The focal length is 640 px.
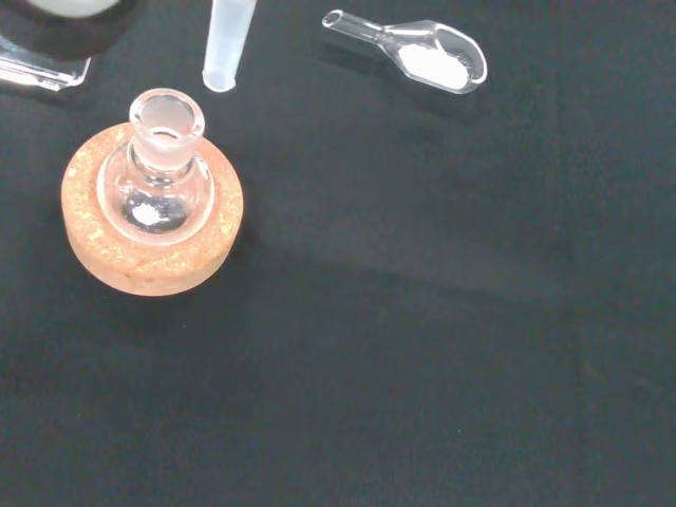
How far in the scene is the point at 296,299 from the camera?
32.5 cm

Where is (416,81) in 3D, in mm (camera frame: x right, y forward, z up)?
(47, 403, 108)

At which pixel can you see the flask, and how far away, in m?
(164, 158), 0.247 m

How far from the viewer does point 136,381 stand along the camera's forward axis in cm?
28.7

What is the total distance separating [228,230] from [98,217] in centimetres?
5.6

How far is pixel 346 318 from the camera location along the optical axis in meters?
0.33

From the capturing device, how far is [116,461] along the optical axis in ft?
0.90

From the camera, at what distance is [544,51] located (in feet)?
1.48

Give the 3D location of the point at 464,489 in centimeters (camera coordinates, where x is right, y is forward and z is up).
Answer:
(6.0, 31.8, -11.5)

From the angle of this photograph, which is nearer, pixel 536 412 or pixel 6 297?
pixel 6 297

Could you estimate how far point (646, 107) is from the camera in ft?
1.52

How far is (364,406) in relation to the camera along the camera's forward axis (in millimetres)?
317

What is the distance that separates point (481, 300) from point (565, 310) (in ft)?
0.18

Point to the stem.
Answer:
[228, 42]

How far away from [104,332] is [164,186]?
2.91 inches

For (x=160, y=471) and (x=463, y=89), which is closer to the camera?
(x=160, y=471)

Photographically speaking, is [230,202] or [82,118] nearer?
[230,202]

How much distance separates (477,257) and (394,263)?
53 mm

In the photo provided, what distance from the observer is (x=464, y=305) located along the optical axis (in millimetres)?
356
